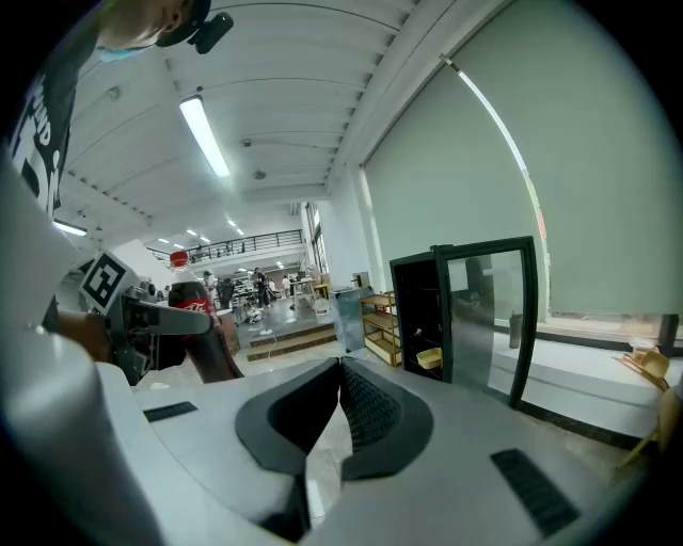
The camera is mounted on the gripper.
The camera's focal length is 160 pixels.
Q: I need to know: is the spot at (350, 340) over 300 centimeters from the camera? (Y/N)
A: N.
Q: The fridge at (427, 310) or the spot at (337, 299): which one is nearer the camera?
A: The fridge at (427, 310).
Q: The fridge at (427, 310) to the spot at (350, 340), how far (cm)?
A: ~143.0 centimeters.
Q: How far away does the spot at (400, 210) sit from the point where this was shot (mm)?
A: ~1776 millimeters.
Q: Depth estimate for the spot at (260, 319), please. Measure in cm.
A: ~396.2 centimeters.
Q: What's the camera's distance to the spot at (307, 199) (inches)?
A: ~130.5 inches.
